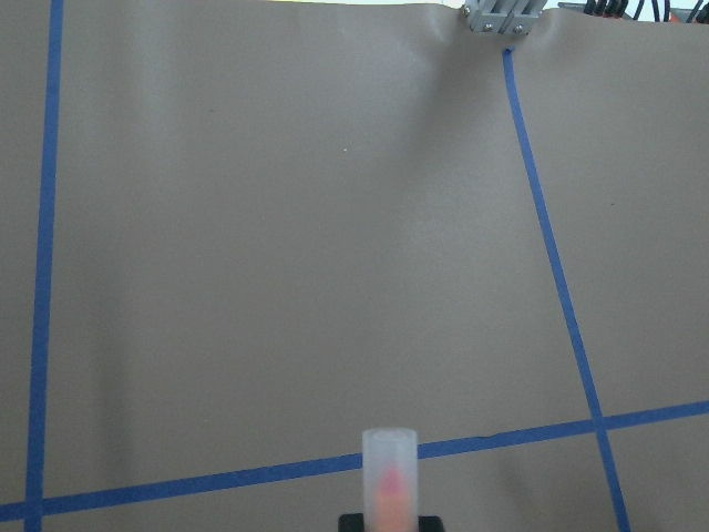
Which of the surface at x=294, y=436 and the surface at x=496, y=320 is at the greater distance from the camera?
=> the surface at x=496, y=320
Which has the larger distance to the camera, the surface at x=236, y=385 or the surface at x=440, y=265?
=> the surface at x=440, y=265
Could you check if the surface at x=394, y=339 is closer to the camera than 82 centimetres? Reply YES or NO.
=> YES
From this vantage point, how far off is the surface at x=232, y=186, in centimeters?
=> 40.9 centimetres
